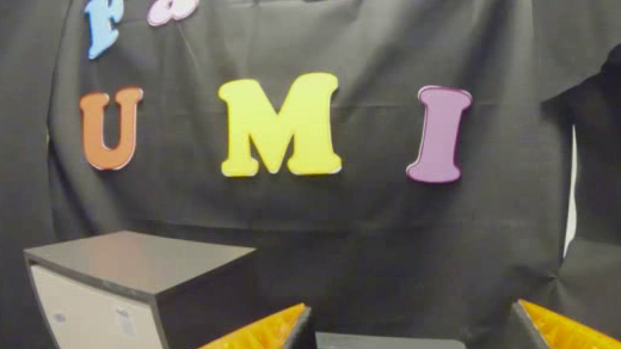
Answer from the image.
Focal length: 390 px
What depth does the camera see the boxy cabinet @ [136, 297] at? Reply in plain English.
The camera is separated from the boxy cabinet @ [136, 297] by 0.469 metres.
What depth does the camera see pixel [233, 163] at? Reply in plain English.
The camera is separated from pixel [233, 163] by 1.123 metres.
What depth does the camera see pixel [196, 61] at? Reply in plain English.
The camera is separated from pixel [196, 61] by 1.113 metres.
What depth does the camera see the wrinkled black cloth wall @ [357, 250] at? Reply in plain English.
The camera is separated from the wrinkled black cloth wall @ [357, 250] by 1.083 metres.
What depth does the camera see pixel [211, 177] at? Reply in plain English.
The camera is separated from pixel [211, 177] by 1.147 metres.
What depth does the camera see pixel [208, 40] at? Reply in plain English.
The camera is separated from pixel [208, 40] by 1.098 metres.
